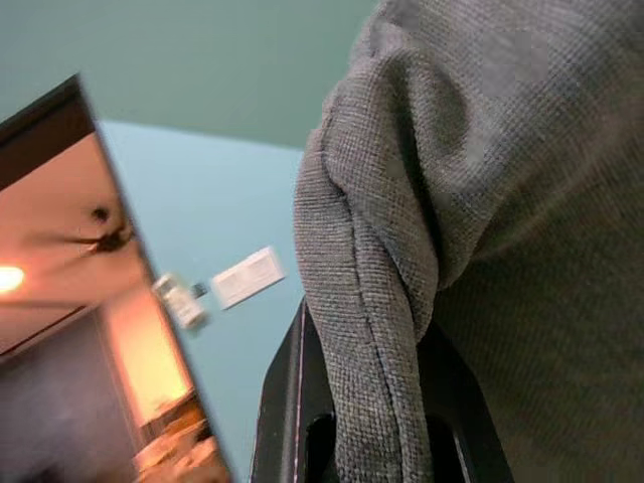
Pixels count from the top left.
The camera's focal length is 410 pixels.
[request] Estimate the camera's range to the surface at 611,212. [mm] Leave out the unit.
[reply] 76
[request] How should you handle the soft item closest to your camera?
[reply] Grip it firmly and move it slowly so it doesn't slip or snag.
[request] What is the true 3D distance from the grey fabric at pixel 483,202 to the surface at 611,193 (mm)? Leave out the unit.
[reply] 27
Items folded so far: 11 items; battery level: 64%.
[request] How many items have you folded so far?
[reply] 11 items
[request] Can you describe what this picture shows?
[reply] A bunched piece of grey cloth hangs close to the camera over dark gripper parts, with a pale blue wall holding white fittings behind it and a doorway to a warmly lit room with a ceiling fan on the left.
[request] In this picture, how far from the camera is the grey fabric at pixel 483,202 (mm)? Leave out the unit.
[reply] 68
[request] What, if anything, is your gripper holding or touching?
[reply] My gripper is holding a piece of grey fabric.
